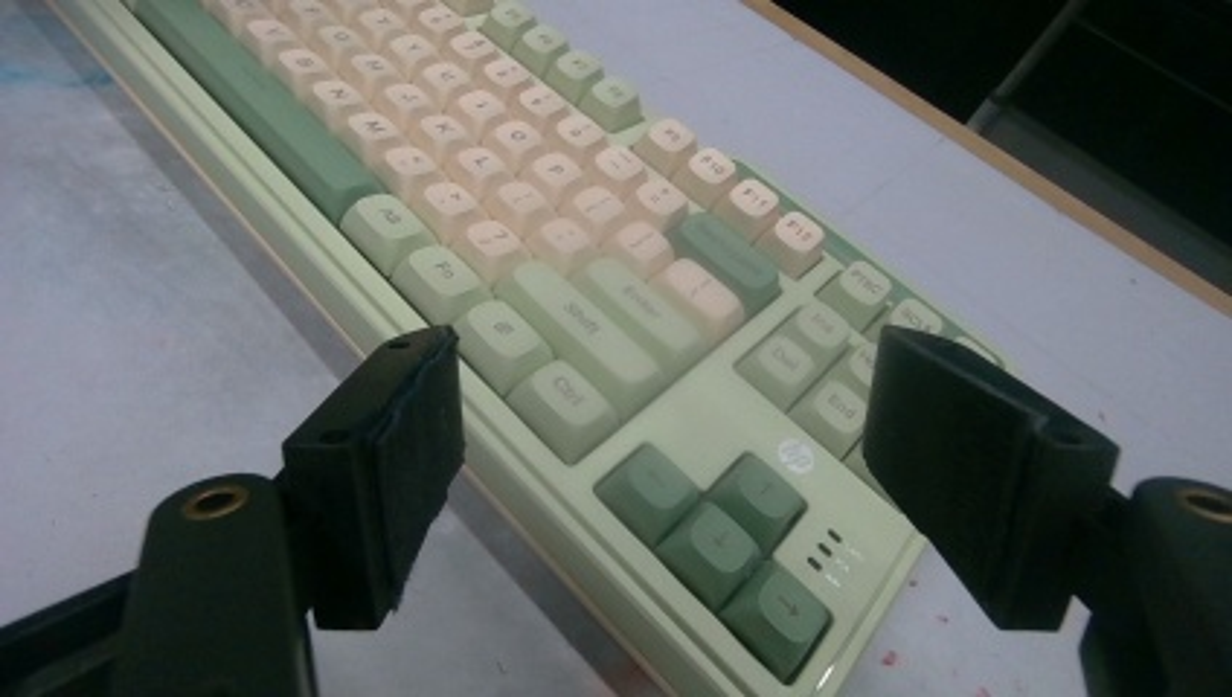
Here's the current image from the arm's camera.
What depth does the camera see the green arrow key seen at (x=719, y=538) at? 13.7 cm.
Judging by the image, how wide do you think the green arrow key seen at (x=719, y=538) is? 1.7 cm.
